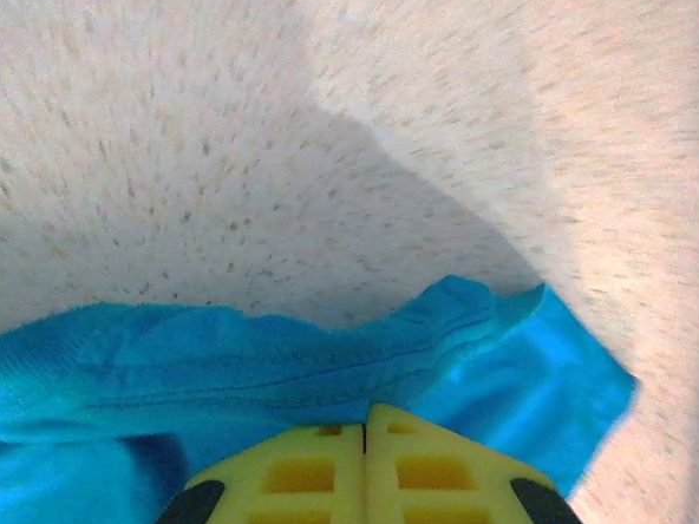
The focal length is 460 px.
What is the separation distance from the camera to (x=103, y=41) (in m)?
0.198

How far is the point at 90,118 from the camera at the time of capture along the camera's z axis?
195 mm

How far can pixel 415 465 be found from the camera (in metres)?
0.072

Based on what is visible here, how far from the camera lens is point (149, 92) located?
201mm

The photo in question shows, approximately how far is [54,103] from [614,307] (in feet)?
0.951

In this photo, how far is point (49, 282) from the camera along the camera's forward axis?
0.187 metres

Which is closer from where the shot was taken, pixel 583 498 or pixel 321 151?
pixel 321 151

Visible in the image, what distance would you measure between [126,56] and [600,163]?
0.809ft

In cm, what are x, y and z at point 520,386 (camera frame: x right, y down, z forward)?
(8.1, 5.9, 21.7)

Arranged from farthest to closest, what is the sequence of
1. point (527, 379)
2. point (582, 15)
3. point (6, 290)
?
1. point (582, 15)
2. point (527, 379)
3. point (6, 290)

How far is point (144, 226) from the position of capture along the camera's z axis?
19.7 centimetres

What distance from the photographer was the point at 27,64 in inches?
7.51

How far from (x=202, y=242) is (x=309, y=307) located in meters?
0.055

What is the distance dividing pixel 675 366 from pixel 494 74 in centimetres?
19.4

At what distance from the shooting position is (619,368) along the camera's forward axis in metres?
0.247

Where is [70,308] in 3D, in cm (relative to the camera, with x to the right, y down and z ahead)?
(-11.3, 1.9, 18.8)

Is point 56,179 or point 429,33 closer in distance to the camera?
point 56,179

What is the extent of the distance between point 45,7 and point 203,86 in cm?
7.0

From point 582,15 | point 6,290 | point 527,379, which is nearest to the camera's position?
point 6,290

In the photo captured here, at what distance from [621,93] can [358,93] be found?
0.159 m

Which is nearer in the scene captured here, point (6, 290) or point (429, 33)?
point (6, 290)

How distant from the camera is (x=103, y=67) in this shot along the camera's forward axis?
19.8cm

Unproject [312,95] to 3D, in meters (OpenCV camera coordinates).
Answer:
(-0.018, -0.079, 0.219)
